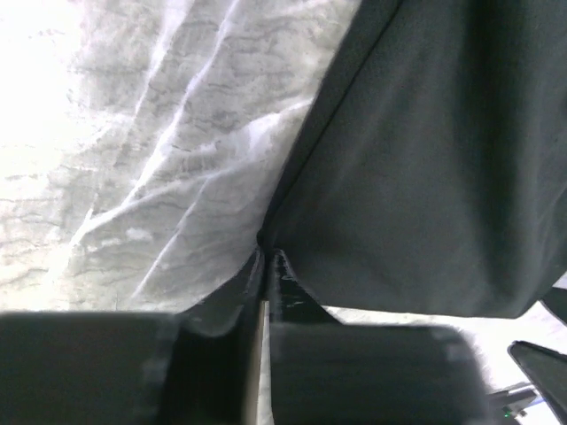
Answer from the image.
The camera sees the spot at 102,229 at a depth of 12 centimetres.
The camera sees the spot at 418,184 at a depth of 16 centimetres.
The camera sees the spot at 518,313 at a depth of 26 centimetres.
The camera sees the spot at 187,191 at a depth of 12 centimetres.
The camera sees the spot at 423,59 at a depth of 13 centimetres.
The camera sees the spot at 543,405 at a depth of 54 centimetres.
